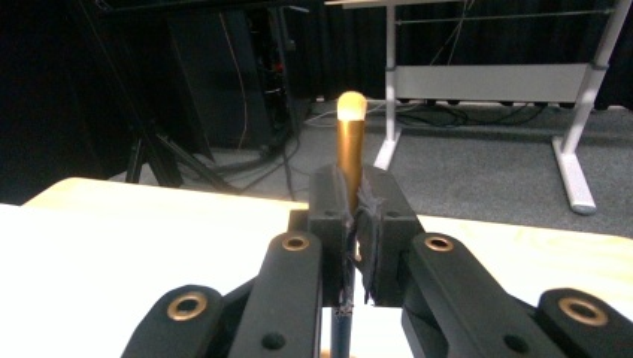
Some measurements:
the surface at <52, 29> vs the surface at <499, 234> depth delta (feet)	2.5
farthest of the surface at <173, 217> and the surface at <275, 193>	surface at <275, 193>
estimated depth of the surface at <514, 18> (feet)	4.6
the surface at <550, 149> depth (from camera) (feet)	4.9
